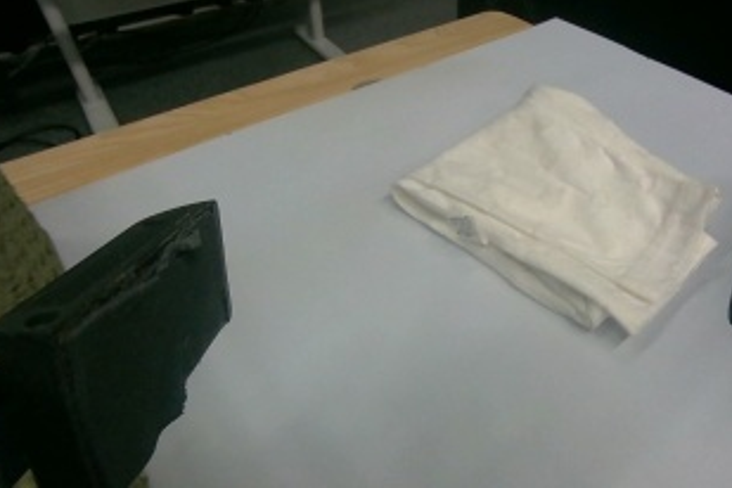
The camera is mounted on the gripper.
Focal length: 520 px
Operator: How wide should I open the fingers to get around the white cloth? No need to be exact. Write numbers in words.
Robot: seventeen centimetres
Operator: Need depth of the white cloth from the camera. No need to be exact. Write numbers in words.
Robot: thirty-four centimetres
